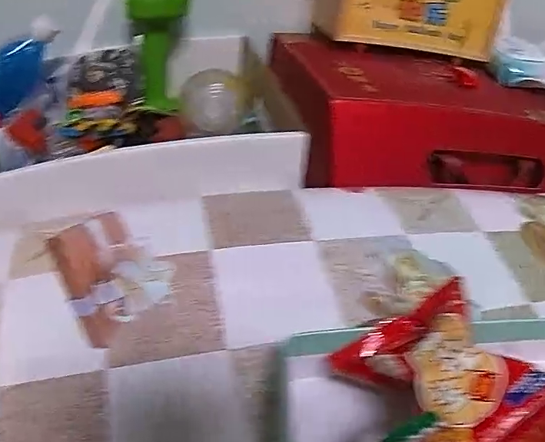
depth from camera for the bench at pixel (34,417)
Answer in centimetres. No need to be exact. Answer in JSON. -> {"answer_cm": 19}
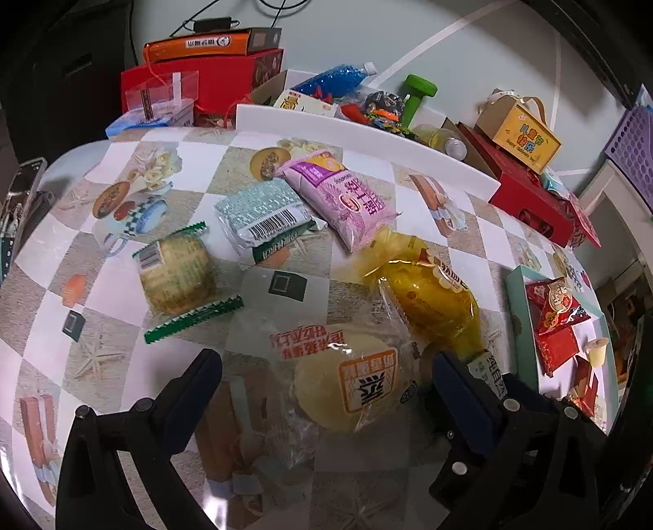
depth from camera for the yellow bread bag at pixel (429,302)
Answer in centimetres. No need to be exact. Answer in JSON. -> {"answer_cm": 15}
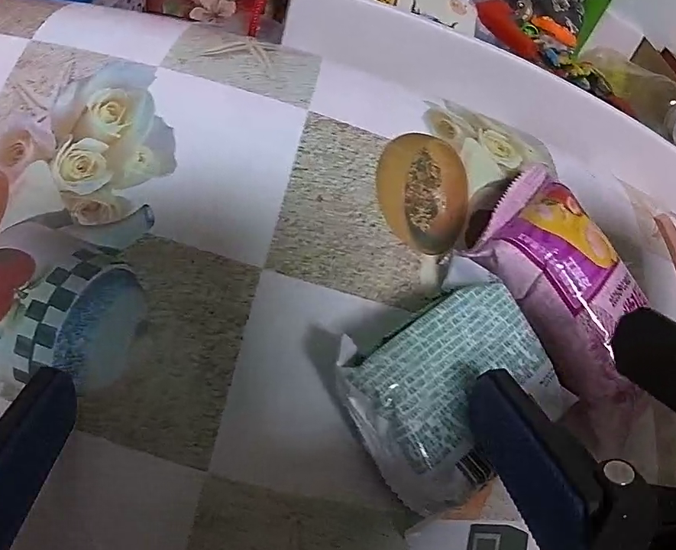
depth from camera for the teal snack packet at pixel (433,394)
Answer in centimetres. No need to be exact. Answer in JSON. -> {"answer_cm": 12}
